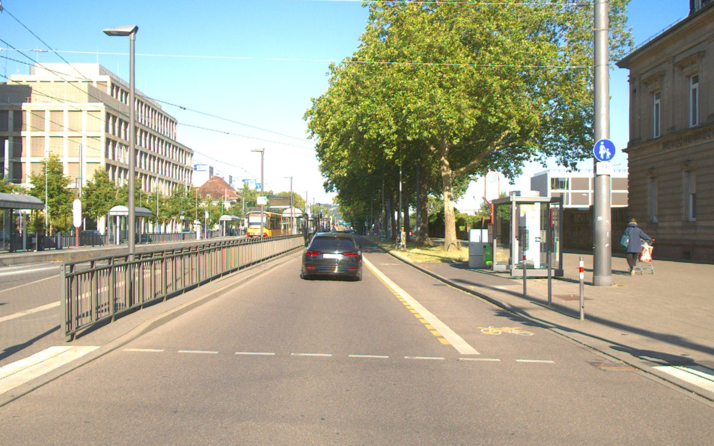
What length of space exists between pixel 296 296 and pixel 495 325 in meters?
5.27

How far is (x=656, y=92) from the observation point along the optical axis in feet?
107

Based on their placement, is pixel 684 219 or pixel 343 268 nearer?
pixel 343 268

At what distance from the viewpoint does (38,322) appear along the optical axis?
1012cm

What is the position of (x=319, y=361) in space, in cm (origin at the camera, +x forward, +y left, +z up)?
(771, 44, -153)

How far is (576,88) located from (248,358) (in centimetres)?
3380

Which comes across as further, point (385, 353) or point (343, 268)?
point (343, 268)

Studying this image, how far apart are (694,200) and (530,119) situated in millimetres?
9614

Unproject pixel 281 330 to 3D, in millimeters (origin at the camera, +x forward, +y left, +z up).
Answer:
(9892, 1117, -1528)

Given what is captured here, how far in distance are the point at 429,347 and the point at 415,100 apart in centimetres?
2453

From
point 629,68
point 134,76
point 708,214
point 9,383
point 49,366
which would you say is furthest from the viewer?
point 629,68

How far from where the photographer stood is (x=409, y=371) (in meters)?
7.18

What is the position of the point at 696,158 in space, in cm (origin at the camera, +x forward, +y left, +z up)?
(2806, -1424, 260)

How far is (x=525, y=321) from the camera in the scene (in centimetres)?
1176

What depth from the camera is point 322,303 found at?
13.6 m

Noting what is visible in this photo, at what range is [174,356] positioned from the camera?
779cm

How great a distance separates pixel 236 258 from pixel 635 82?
78.9 feet

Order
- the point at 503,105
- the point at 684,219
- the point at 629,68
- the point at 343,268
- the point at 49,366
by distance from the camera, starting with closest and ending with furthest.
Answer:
the point at 49,366, the point at 343,268, the point at 684,219, the point at 629,68, the point at 503,105

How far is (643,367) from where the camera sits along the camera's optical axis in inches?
313

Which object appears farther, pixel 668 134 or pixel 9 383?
pixel 668 134

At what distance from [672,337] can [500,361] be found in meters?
3.60

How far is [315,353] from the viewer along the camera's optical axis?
813 cm

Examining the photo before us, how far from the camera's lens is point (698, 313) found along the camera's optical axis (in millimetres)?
12462
